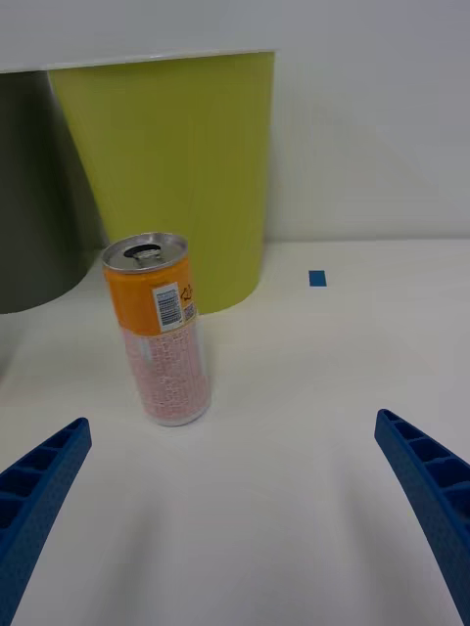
Question: what depth is the spot at pixel column 18, row 380 at
Answer: 33.8 cm

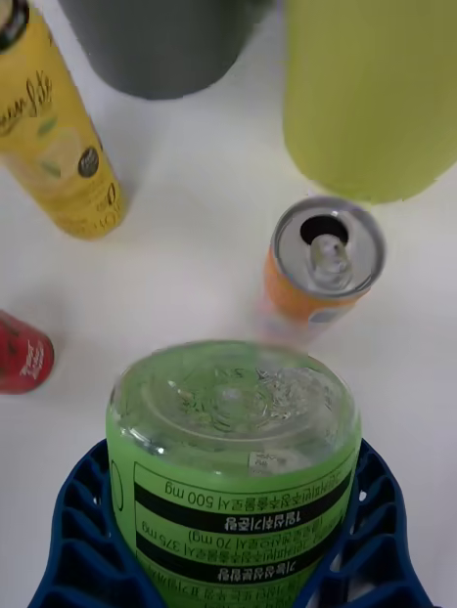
Question: what depth is the spot at pixel column 207, row 14 at
Answer: 29.9 cm

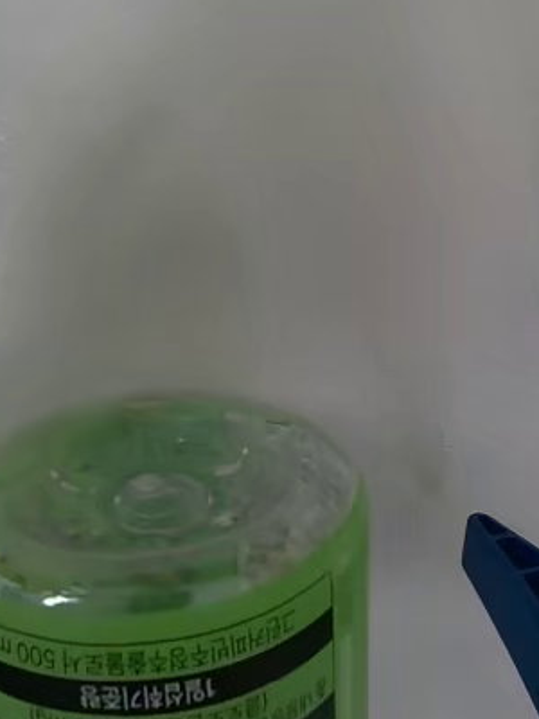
Question: what depth is the spot at pixel column 484, row 193 at
Answer: 13.2 cm

